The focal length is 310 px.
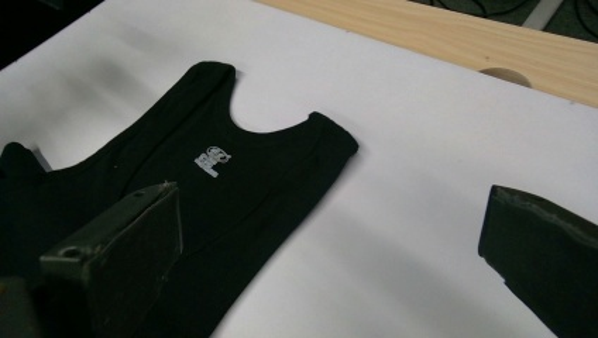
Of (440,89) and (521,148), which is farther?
(440,89)

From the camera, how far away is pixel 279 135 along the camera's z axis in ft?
0.843

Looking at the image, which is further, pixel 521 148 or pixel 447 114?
pixel 447 114

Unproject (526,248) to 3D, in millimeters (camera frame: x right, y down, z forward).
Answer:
(57, 20, 76)

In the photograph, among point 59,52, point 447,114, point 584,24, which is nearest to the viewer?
point 447,114

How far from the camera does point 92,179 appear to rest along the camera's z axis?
278 millimetres

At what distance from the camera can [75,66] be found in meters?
0.398

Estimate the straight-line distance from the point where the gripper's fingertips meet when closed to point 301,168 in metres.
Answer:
0.123

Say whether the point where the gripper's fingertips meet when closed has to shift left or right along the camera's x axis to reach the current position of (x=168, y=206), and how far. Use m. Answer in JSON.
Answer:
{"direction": "left", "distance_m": 0.043}

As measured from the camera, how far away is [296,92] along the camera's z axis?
0.932 feet

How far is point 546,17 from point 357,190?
4.657 ft

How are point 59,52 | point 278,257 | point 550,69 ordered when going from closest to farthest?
point 278,257, point 550,69, point 59,52

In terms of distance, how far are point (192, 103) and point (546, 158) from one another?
29.3 cm

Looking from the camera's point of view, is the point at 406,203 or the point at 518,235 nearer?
the point at 518,235

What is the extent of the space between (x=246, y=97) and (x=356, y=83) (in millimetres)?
104

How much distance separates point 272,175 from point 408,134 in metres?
0.109

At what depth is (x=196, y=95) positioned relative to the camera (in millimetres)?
306

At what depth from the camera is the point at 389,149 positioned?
231 millimetres

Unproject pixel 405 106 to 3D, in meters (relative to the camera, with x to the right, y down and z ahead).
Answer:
(0.087, -0.051, 0.250)

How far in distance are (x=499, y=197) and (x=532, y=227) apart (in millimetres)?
12

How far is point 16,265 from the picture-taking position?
24.7 cm

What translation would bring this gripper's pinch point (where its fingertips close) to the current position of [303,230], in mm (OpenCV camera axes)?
(-5, 36, 100)

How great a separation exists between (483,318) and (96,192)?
11.95 inches

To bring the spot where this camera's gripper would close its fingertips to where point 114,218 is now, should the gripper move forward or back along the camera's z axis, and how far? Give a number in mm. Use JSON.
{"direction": "back", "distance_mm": 46}

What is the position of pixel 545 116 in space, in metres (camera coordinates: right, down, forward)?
(0.177, -0.038, 0.219)

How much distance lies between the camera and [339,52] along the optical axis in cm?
30.0

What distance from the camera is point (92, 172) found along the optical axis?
11.12 inches
